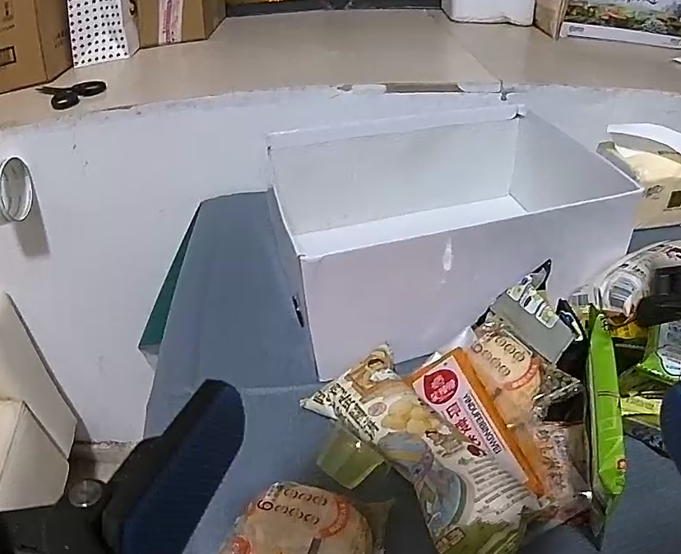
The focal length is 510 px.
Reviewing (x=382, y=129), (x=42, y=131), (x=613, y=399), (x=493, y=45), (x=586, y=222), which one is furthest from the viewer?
(x=493, y=45)

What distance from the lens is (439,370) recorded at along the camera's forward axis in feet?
1.133

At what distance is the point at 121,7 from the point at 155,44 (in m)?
0.107

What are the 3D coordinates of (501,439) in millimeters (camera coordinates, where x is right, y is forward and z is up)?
(95, 290, -102)

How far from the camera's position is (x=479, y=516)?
0.228 metres

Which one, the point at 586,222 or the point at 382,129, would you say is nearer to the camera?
the point at 586,222

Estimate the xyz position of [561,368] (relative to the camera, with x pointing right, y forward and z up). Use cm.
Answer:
(15.1, 32.4, -6.6)

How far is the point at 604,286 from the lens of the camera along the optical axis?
1.232ft

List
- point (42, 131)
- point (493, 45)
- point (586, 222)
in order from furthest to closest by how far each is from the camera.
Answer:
1. point (493, 45)
2. point (42, 131)
3. point (586, 222)

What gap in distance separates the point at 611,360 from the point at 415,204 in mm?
319

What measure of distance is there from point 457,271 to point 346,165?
202 millimetres

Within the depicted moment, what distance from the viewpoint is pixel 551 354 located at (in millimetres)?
324

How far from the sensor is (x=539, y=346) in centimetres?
33.2

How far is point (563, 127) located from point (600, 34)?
376 millimetres

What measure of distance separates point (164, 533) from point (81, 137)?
0.603 meters

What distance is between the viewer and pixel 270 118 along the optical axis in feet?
1.853

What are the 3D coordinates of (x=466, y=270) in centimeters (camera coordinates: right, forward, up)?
(9.0, 35.2, 0.4)

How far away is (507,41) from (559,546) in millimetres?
738

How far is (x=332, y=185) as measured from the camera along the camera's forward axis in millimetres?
513

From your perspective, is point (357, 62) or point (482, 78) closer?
point (482, 78)

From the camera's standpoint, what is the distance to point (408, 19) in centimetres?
85.4

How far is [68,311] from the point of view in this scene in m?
0.732

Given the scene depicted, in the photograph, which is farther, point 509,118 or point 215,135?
point 215,135
